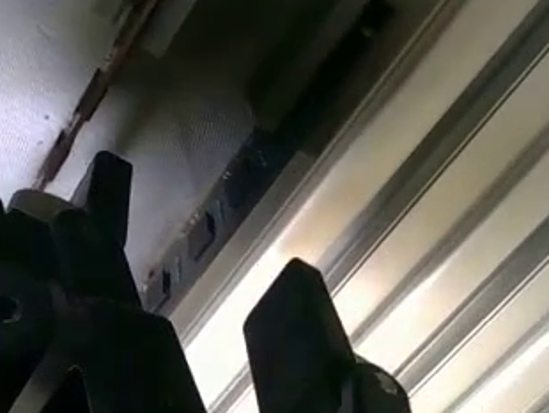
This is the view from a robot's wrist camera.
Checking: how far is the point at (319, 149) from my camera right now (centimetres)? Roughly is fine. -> 17 centimetres
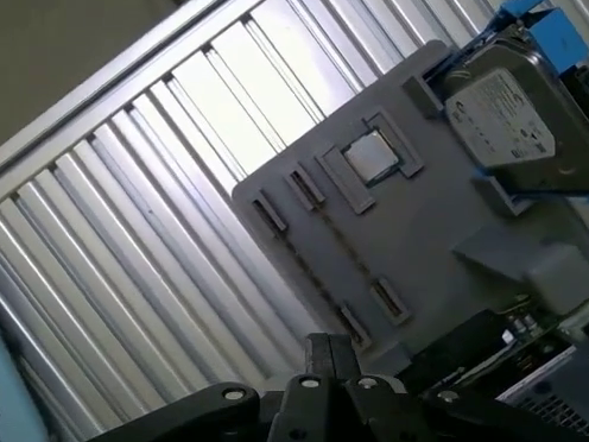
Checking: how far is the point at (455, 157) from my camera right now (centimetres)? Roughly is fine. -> 36 centimetres
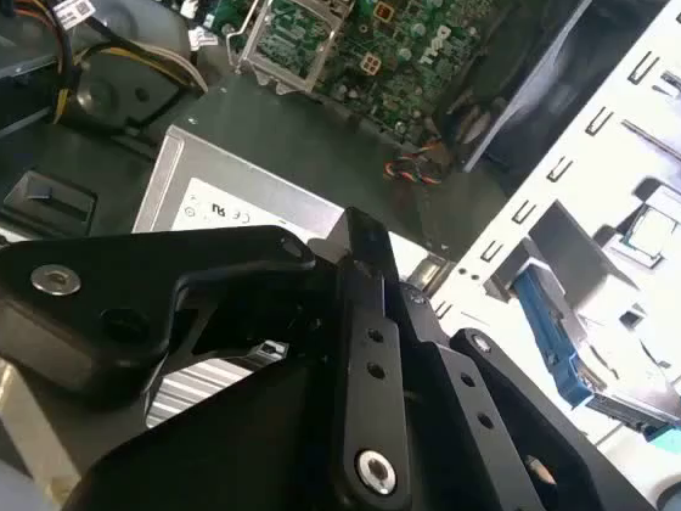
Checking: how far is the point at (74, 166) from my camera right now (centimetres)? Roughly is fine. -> 32 centimetres
